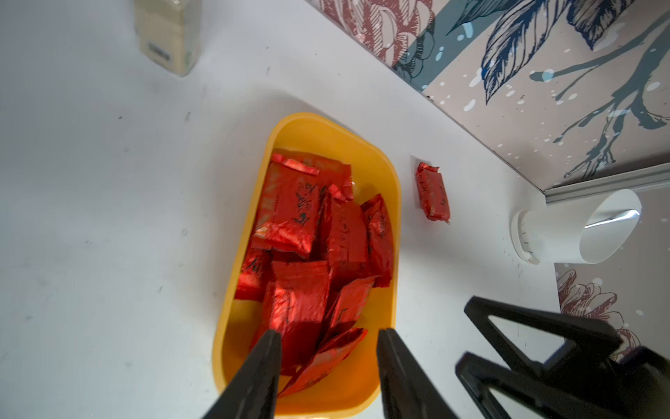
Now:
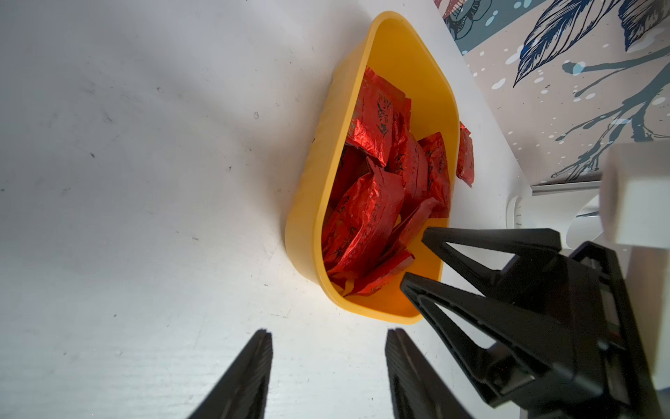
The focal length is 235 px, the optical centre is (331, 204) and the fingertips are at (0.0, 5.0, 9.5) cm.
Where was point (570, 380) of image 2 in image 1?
out of view
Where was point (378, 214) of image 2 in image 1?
[288, 316]
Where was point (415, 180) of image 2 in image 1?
[345, 258]
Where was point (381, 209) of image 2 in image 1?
[293, 310]
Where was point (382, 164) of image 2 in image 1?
[303, 254]
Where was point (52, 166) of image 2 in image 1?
out of view
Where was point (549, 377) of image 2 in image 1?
out of view
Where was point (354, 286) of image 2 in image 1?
[290, 379]
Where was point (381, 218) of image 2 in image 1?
[296, 316]
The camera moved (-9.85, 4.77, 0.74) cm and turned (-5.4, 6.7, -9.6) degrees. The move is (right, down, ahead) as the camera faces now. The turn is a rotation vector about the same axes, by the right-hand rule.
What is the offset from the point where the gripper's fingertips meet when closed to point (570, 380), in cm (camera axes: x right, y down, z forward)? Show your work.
Same point in image 1: out of view, so can't triangulate
Depth by eye ≈ 8.9 cm
Right of the camera ≈ 9.0 cm
Down from the camera ≈ 6.2 cm
Offset = (right, down, depth) − fingertips = (9.0, 6.2, 8.9) − (0.0, 5.0, 9.5) = (9.0, 1.2, -0.6) cm
Would closing now pinch that exact spot? no
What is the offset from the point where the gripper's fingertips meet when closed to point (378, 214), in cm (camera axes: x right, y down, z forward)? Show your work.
Same point in image 1: (288, 316)
Lens distortion: small
Corrected for the turn = (288, 316) rotated by (5.4, -6.7, 9.6) degrees = (245, 282)
Disparity in x = 245 − 378 = -133 px
Pixels from centre = 245 − 331 = -86 px
Depth = (focal length × move right − pixels from centre × move ahead) / disparity = (235 × (-9.85) − (-86) × 0.74) / (-133) = (-2314.75 − (-63.64)) / (-133) = -2251.11 / (-133) = 16.9 cm
Right of the camera = (x − centre x) × depth / focal length = (378 − 331) × 16.9 / 235 = 3.4 cm
Down from the camera = (y − centre y) × depth / focal length = (214 − 204) × 16.9 / 235 = 0.7 cm
Offset = (right, down, depth) − fingertips = (3.4, 0.7, 16.9) − (0.0, 5.0, 9.5) = (3.4, -4.3, 7.4) cm
Would closing now pinch that exact spot? no
